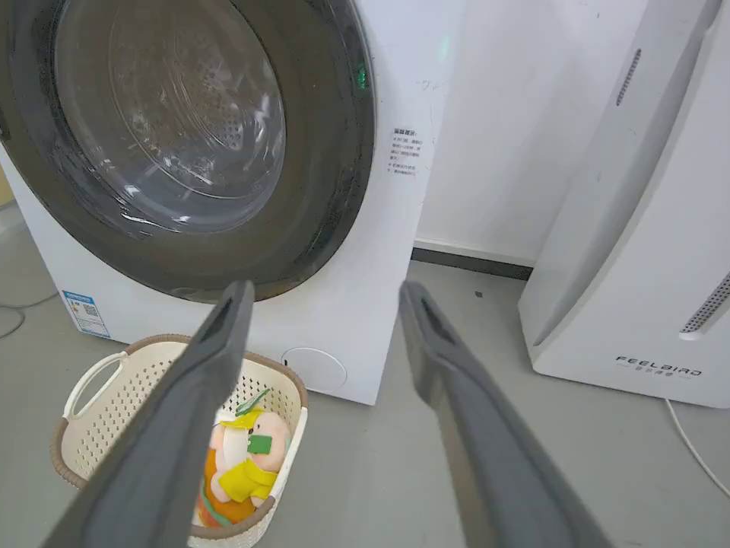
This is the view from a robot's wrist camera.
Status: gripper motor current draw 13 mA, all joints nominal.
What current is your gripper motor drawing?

My gripper motor is drawing 13 mA.

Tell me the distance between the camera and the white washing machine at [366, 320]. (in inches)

About 21.0 inches from the camera.

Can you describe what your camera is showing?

My gripper's fingers are in front of a white front-loading washing machine, with a basket holding soft, colourful items on the grey floor and a white appliance to the right.

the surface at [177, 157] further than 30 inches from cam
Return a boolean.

false

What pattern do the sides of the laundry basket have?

Rows of small holes.

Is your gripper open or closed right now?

It is open.

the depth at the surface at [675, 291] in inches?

That's 23.9 inches.

